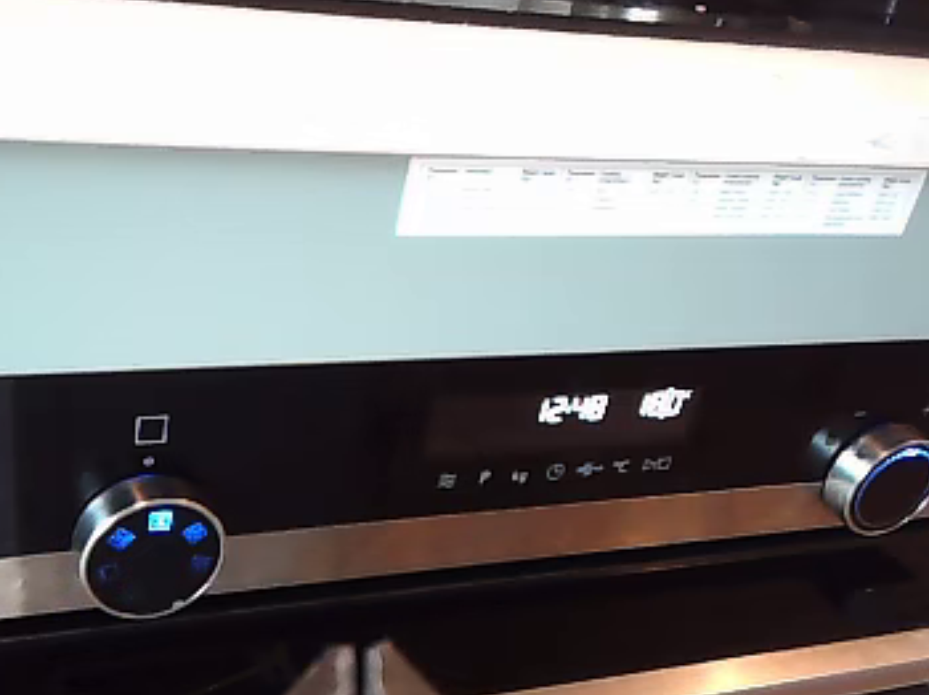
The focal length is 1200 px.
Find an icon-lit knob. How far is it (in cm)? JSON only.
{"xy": [147, 539], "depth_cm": 36.6}
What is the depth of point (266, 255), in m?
0.336
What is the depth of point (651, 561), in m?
0.478
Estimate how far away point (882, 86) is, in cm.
40.8
